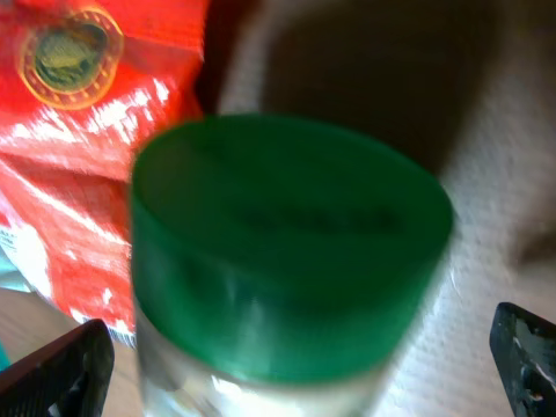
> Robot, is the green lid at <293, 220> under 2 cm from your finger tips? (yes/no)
No
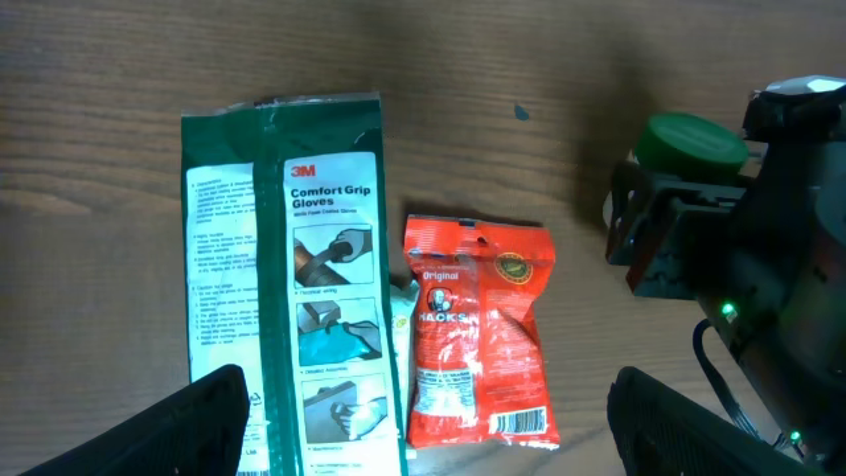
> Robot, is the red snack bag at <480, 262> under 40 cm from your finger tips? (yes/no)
Yes
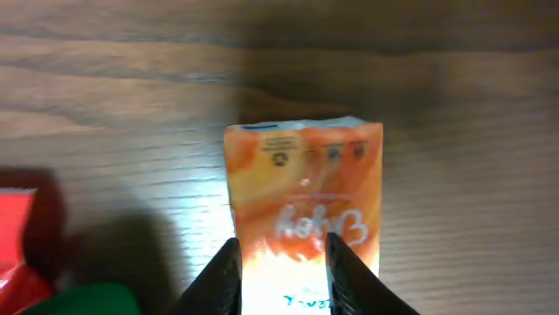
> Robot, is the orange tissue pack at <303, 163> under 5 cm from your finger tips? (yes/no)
Yes
